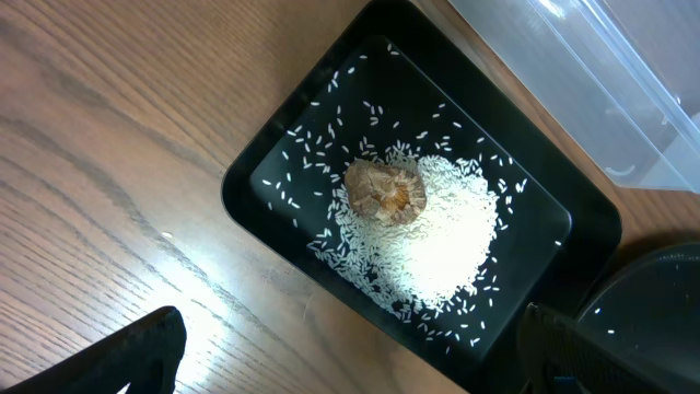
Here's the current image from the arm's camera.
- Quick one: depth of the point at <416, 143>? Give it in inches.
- 11.2in
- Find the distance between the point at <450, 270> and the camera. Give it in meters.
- 0.296m
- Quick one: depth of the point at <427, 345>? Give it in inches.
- 11.6in
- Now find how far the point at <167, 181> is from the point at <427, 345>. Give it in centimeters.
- 23.9cm
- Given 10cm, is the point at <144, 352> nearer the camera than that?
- yes
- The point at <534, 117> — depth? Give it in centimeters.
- 31.2cm
